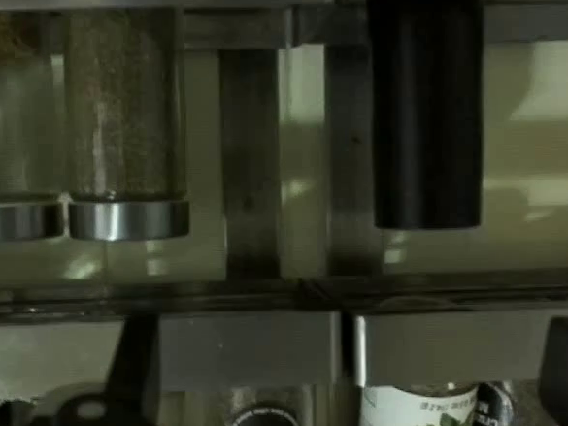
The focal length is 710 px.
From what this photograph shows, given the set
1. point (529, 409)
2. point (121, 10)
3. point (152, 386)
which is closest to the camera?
point (152, 386)

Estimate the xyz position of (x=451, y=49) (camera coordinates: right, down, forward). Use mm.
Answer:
(57, -57, 261)

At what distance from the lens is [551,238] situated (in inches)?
14.21

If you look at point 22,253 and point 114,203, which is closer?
point 114,203

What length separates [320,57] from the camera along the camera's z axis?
32.3 cm

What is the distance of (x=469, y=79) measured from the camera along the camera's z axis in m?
0.265

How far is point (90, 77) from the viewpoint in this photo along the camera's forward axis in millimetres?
246

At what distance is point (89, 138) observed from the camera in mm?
249

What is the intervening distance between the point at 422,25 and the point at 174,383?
0.496 feet

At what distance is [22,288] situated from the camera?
0.310 m

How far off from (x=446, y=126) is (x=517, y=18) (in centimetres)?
10.2

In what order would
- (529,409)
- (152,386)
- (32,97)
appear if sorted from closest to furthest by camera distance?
(152,386)
(32,97)
(529,409)

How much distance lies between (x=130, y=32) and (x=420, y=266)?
0.176m

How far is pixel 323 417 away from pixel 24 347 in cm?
12.6

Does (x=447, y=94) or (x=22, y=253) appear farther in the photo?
(x=22, y=253)

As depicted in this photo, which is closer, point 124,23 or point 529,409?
point 124,23

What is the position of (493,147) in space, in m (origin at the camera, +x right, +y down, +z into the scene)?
(0.098, -0.030, 0.352)

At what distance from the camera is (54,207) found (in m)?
0.267

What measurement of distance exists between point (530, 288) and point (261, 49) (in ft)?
0.506

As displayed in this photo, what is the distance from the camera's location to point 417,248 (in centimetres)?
34.3

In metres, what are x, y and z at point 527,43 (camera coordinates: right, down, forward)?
(0.111, -0.078, 0.349)

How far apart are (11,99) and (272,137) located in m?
0.114

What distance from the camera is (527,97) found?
35.2 centimetres
